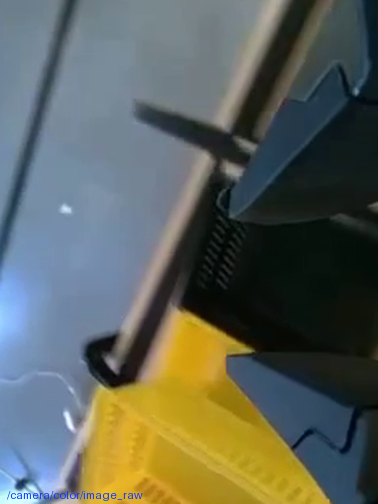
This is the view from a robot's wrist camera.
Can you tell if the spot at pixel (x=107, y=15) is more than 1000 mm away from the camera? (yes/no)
Yes
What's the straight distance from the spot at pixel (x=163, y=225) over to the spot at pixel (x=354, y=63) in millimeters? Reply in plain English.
Around 1681 mm.
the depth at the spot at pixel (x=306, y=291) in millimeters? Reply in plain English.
Roughly 442 mm.
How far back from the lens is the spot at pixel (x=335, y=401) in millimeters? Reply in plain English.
Close to 61 mm.
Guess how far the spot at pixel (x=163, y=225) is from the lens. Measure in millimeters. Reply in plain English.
Approximately 1740 mm.
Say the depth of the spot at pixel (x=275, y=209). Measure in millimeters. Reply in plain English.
Looks like 97 mm.
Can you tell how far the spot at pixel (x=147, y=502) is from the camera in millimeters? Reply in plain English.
Roughly 384 mm from the viewpoint.
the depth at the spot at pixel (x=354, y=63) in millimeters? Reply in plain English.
63 mm or so.
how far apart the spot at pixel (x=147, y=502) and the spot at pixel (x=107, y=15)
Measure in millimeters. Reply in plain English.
Just about 1765 mm.
